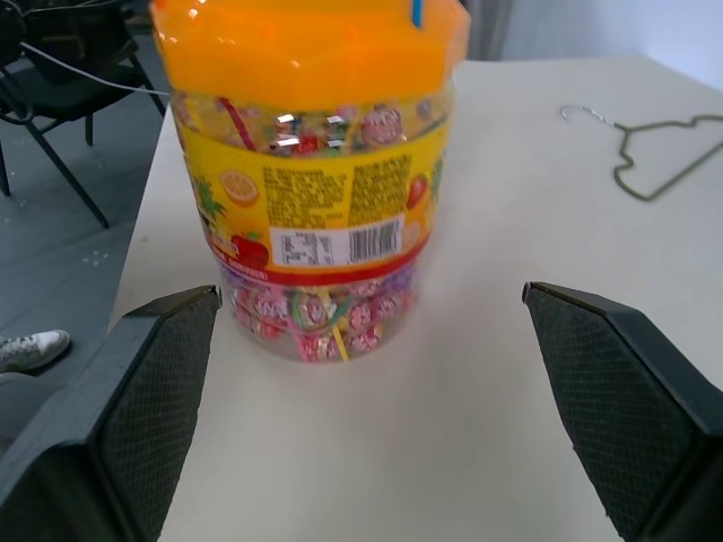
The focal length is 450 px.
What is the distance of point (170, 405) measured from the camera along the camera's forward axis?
0.07 metres

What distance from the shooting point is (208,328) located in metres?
0.10

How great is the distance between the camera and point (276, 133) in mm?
148

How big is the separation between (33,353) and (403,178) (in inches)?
44.85

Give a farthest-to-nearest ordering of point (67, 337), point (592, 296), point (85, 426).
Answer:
point (67, 337), point (592, 296), point (85, 426)

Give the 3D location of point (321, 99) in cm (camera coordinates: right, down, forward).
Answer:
(-1.0, -5.5, 14.2)

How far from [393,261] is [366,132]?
66 mm

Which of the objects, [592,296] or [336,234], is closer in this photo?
[592,296]

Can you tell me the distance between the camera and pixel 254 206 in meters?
0.17

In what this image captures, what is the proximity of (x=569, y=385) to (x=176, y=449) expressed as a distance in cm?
7.2

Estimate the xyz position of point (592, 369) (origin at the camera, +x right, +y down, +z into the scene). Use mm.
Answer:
(41, 17, 76)

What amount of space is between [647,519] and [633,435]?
0.038ft

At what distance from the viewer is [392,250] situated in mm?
195

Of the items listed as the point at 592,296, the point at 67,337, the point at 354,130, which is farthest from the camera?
the point at 67,337

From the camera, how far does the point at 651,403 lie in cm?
6.3

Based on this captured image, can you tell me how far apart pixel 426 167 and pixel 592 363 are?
11.6 centimetres

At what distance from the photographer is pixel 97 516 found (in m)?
0.06

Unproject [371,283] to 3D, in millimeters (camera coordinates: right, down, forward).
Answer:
(8, 7, 210)

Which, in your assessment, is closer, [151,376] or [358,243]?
[151,376]

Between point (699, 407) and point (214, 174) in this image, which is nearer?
point (699, 407)

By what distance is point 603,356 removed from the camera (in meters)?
0.07

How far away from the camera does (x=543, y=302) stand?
0.318ft
